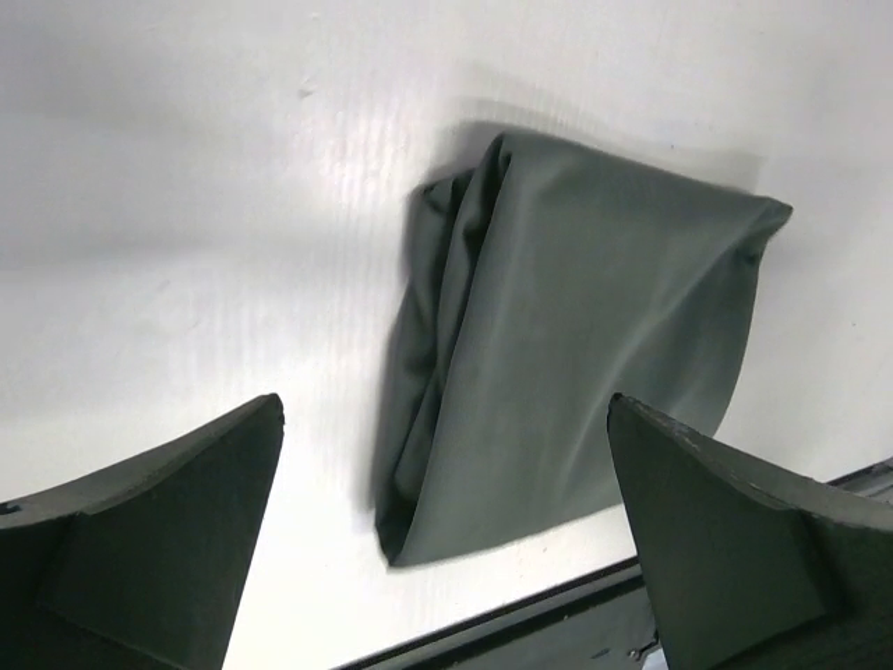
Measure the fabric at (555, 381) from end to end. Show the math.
Real size ~ 19.5 cm
Edges: (511, 539), (618, 158)
Apparent size = sqrt((618 - 511)**2 + (539 - 158)**2) = 396 px
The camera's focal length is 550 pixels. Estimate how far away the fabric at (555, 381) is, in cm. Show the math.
Distance = focal length * real size / apparent size = 550 * 19.5 / 396 = 27.1 cm
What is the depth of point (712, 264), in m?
0.294
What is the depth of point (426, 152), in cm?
21.2
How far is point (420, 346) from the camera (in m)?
0.243
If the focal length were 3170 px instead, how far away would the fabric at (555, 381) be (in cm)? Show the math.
Distance = focal length * real size / apparent size = 3170 * 19.5 / 396 = 156.1 cm
